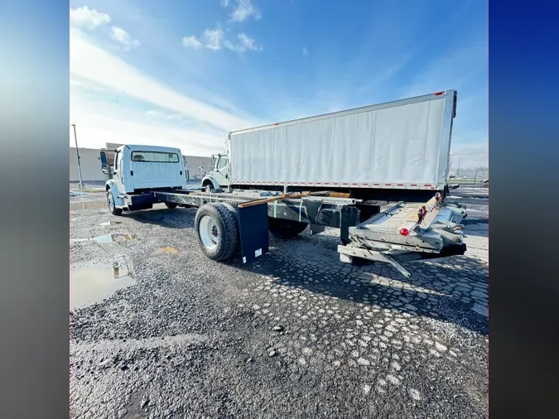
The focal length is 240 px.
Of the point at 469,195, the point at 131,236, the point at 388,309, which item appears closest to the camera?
the point at 388,309

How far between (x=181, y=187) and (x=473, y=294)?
9.95 m

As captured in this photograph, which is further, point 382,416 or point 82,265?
point 82,265

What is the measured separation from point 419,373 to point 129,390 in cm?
241

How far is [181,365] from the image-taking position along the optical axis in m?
2.16

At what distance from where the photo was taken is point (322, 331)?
8.67ft

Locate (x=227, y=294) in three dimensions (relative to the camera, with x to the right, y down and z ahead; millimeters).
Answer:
(-734, 1195, 3418)

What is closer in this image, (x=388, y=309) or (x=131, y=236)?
(x=388, y=309)

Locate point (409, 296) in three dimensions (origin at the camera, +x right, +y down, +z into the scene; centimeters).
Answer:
(182, 122, 339)

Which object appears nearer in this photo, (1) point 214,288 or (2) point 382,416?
(2) point 382,416

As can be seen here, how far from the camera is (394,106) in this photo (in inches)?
265

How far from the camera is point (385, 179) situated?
283 inches

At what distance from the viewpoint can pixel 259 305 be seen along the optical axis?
3.16 m

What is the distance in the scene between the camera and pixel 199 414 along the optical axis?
1735mm

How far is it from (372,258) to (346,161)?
17.8 feet

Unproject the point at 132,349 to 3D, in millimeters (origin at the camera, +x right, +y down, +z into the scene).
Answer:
(-1433, 1365, 2375)

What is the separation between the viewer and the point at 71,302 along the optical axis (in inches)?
126

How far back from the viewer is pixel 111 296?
3346mm

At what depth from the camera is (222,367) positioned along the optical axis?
2.14 meters

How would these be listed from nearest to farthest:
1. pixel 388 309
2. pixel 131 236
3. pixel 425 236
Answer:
1. pixel 425 236
2. pixel 388 309
3. pixel 131 236

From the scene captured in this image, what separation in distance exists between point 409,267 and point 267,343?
318cm

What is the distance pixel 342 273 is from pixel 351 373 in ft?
6.90

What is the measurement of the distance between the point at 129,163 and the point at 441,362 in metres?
9.64
